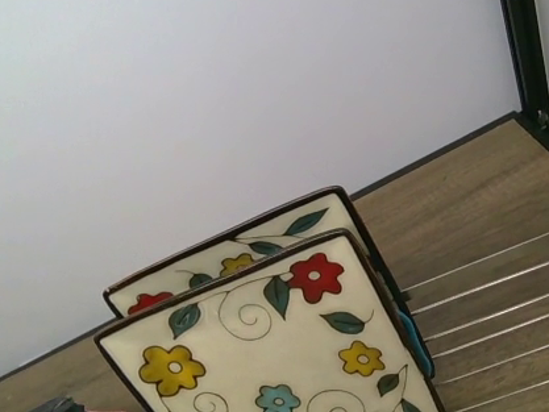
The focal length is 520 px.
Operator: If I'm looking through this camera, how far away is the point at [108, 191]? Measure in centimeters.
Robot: around 70.7 cm
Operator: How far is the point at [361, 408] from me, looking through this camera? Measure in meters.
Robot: around 0.393 m
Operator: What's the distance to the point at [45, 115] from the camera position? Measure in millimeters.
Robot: around 642 mm
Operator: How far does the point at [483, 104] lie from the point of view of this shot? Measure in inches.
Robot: around 27.6 in
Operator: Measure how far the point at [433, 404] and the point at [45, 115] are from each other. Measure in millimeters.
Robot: around 541 mm
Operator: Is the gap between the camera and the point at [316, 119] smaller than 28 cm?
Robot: no
